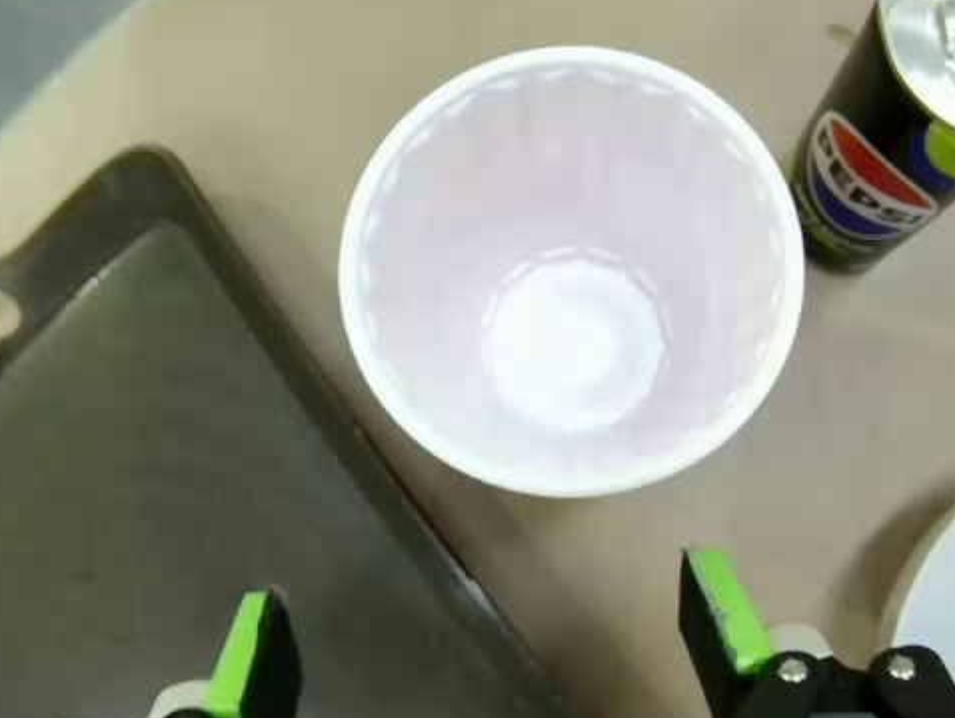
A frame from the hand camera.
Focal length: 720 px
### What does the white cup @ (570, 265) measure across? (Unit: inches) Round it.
4 in

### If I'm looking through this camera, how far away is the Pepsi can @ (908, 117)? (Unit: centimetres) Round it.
14 cm

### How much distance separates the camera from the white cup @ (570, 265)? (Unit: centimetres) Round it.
25 cm

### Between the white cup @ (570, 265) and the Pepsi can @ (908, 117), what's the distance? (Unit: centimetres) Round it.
13 cm

